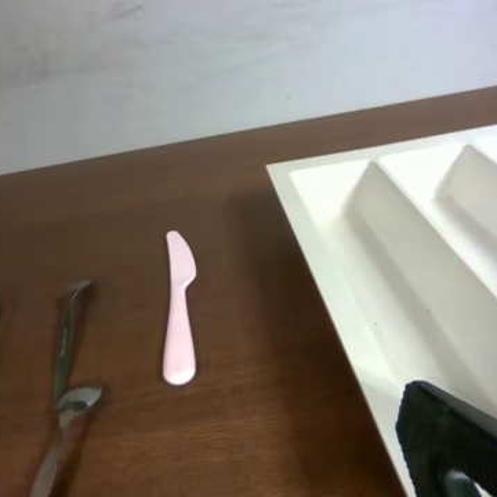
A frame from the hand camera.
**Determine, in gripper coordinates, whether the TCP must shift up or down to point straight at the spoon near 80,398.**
down

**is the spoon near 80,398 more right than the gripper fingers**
no

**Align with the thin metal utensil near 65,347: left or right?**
left

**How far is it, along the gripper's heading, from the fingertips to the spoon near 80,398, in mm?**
roughly 148 millimetres

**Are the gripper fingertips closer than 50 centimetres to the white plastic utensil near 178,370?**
yes

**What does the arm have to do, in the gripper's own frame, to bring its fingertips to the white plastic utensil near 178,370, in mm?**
8 millimetres left, 132 millimetres down and 162 millimetres forward

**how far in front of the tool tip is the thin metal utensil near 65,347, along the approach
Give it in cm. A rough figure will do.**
roughly 20 centimetres

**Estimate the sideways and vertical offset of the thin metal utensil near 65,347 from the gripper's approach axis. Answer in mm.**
94 millimetres left and 140 millimetres down

